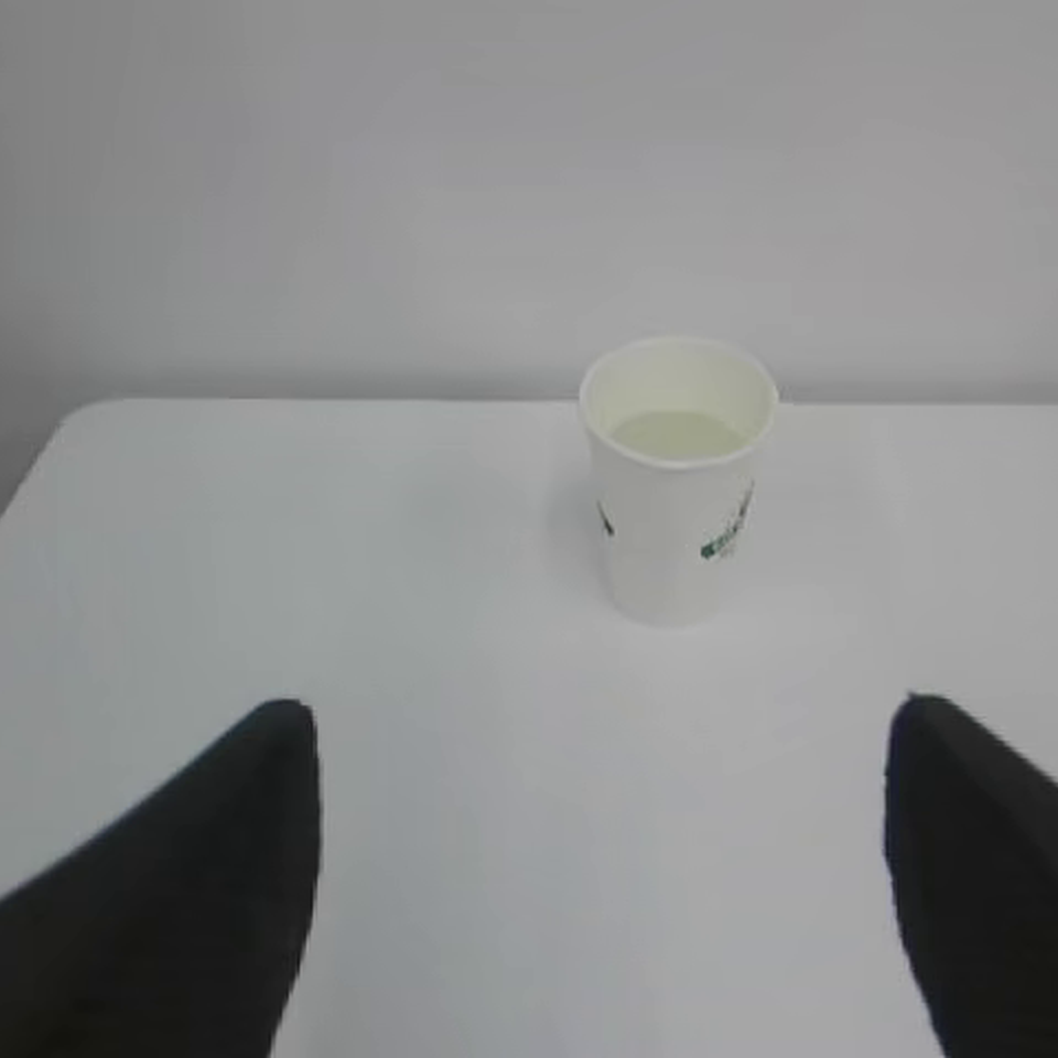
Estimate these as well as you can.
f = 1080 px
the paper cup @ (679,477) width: 6.8 cm
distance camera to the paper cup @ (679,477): 41.6 cm
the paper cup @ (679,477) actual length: 12.8 cm
